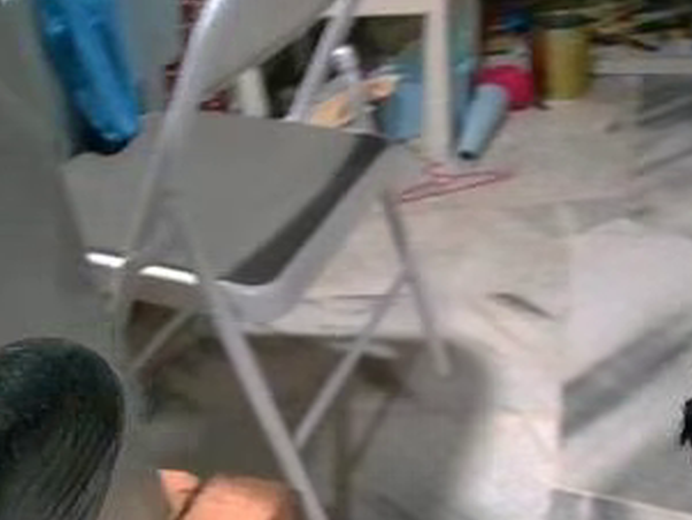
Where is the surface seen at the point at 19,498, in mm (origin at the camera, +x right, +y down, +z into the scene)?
(-26, 19, 72)

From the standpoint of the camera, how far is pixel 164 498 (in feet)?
2.856

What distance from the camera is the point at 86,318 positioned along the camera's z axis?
756 mm

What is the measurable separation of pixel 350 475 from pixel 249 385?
32.1 centimetres

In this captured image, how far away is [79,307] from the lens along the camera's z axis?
749 millimetres

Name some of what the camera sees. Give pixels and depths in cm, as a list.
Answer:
- blue cloth [88, 26]: 107.5 cm

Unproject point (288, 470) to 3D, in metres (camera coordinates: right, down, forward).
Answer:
(-0.062, 0.225, 0.975)

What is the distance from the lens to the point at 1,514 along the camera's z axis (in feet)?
0.225

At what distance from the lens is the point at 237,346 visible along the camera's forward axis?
912mm

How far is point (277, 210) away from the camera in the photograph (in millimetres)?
1005

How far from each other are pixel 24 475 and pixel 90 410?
0.018m

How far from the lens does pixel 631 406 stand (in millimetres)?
1257

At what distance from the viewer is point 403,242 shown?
1254 mm
